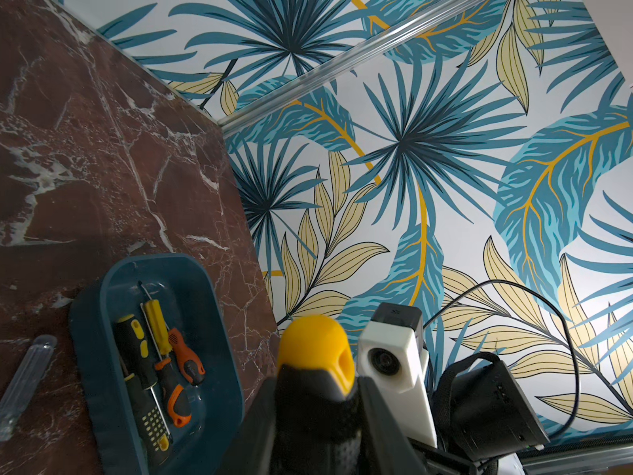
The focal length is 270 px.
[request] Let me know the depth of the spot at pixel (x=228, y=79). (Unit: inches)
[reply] 26.3
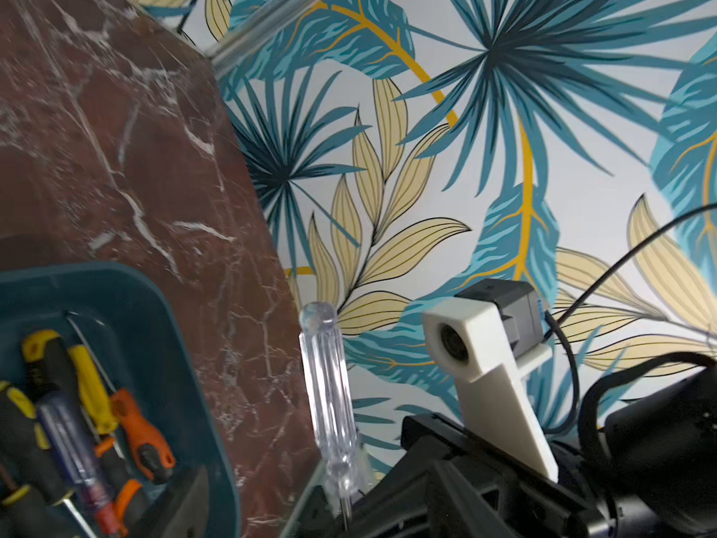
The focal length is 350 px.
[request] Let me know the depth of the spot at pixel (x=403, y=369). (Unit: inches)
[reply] 27.5
